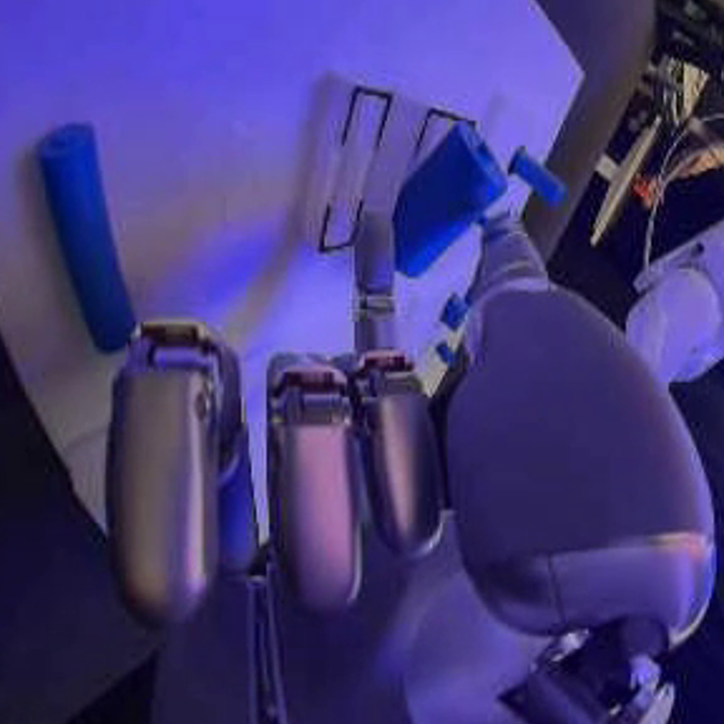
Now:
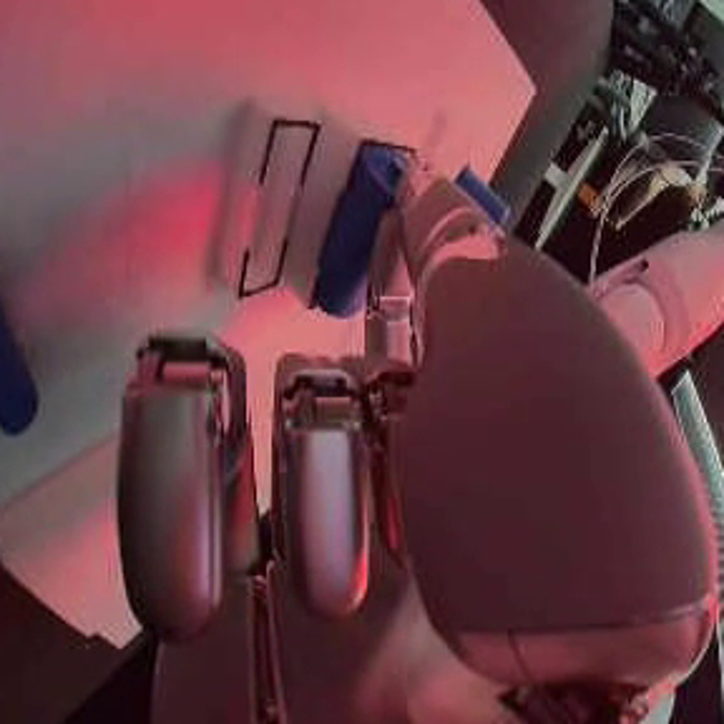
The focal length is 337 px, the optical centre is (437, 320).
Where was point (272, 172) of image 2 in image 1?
[352, 135]
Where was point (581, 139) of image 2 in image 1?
[634, 129]
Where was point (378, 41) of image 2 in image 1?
[438, 24]
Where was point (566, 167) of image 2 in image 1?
[620, 159]
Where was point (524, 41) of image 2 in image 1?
[569, 25]
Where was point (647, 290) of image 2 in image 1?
[702, 274]
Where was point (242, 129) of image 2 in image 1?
[326, 93]
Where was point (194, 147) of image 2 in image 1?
[286, 109]
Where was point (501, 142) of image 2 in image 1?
[554, 125]
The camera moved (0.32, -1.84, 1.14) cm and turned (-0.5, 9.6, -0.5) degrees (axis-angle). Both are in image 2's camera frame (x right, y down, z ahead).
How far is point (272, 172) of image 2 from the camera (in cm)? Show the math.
In image 1: (352, 135)
Lens distortion: too large to triangulate
Estimated depth: about 9.3 cm
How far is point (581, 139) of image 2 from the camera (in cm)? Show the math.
In image 1: (634, 129)
Lens distortion: too large to triangulate
Estimated depth: about 146.0 cm
